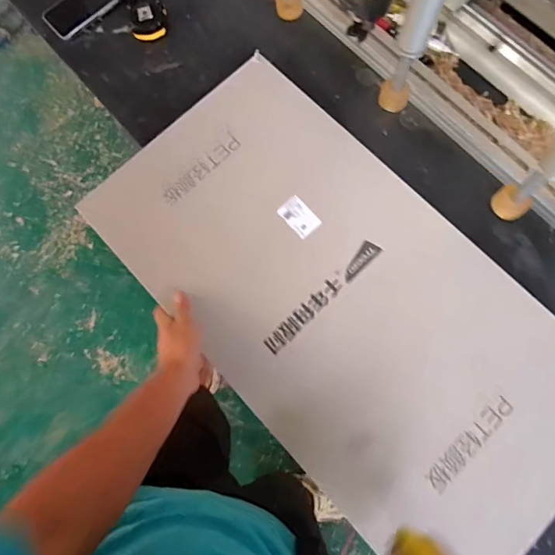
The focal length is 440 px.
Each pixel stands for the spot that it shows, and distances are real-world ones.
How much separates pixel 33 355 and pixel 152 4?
1.169 meters

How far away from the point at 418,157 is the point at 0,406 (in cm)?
146.1

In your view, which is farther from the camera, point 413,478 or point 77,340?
point 77,340

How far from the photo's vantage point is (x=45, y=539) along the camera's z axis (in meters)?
0.380

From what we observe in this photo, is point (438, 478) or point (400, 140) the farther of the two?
point (400, 140)

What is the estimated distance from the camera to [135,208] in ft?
2.156

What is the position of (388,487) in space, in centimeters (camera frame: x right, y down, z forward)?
(14.2, 26.5, 58.6)

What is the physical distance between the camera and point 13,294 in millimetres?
1508

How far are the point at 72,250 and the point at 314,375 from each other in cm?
117.5

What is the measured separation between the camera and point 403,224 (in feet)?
2.096

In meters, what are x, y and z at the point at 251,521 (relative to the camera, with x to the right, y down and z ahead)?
(-0.030, 0.286, 0.554)

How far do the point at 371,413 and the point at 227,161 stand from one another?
0.424m

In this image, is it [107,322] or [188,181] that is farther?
[107,322]

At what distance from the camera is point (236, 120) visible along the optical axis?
0.689m

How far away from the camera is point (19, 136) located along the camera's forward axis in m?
1.694

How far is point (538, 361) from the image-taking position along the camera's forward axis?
1.946ft

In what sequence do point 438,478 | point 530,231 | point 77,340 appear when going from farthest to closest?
point 77,340, point 530,231, point 438,478

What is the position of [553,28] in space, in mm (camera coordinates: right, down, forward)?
(451, -406, 670)

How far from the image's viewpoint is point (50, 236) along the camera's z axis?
1.545 m

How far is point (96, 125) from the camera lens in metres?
1.591

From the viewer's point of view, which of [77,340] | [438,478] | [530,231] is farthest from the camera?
[77,340]

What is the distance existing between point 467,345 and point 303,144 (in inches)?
15.06

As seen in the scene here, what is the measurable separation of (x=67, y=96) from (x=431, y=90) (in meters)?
1.431
